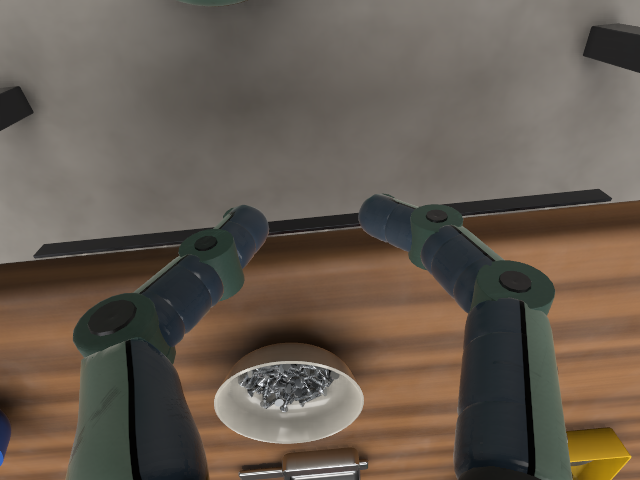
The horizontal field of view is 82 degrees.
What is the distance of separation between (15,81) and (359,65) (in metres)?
0.85

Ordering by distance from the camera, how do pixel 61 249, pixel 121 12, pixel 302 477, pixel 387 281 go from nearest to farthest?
pixel 387 281, pixel 302 477, pixel 121 12, pixel 61 249

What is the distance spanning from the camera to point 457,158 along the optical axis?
43.09 inches

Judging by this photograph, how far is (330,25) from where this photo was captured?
87.7 cm

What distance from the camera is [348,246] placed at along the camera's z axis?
0.25 metres

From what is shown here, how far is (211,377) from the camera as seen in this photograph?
1.006ft

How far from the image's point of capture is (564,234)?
0.803 ft

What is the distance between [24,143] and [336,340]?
1.14 metres

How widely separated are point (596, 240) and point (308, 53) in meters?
0.84

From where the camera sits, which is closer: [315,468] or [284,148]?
[315,468]

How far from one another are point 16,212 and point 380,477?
4.147 feet

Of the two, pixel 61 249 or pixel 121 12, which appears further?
pixel 61 249

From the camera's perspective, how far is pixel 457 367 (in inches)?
12.42

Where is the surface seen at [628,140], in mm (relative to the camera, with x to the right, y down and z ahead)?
(906, -292, 1088)

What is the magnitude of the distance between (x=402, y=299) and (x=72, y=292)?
0.22 meters

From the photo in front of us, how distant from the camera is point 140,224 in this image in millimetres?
1174

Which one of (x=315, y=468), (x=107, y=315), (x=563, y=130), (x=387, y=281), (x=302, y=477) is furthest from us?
(x=563, y=130)

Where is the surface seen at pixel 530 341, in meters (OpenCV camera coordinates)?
(0.029, 0.014, 0.051)

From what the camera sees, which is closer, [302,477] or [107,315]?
[107,315]

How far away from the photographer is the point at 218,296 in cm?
7.5

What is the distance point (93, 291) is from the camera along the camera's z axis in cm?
24.7

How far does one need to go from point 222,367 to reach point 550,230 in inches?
10.34

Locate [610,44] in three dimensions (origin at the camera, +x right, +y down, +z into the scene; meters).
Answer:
(0.668, -0.449, 0.852)
